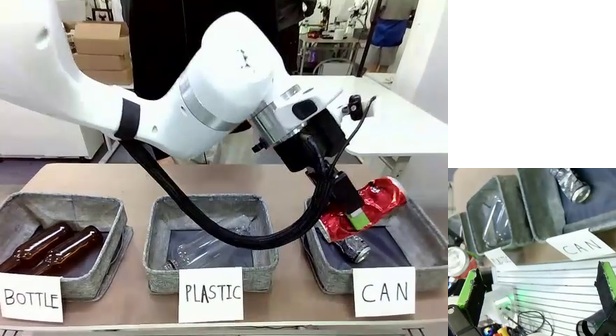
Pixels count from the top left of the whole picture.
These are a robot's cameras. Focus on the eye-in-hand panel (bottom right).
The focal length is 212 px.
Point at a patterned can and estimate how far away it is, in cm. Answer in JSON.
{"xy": [570, 181], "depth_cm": 46.4}
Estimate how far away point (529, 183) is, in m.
0.54
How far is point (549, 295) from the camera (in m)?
0.81
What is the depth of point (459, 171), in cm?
120.8
